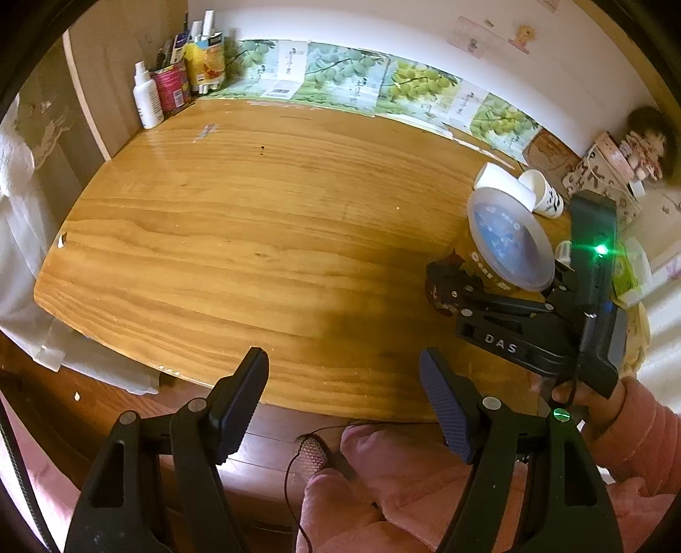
[request] how far is pixel (x=394, y=401) from the wooden table seen at (x=256, y=221) in real life
Tell me briefly.
[reply] 21.8cm
[request] Tell me the distance from the viewpoint to pixel (x=411, y=126). Tell me briefly.
[reply] Depth: 38.9cm.
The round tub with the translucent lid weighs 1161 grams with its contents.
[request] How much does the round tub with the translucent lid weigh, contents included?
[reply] It weighs 1161 grams with its contents.
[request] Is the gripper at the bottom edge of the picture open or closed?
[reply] It is open.
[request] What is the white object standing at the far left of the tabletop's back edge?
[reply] It is a small white bottle.
[request] Is pixel (x=369, y=391) out past 10cm from the camera?
[reply] yes
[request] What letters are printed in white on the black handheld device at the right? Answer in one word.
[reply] DAS
[request] need distance pixel (x=411, y=126) to pixel (x=232, y=323)
Tell me briefly.
[reply] Just about 41.7cm.
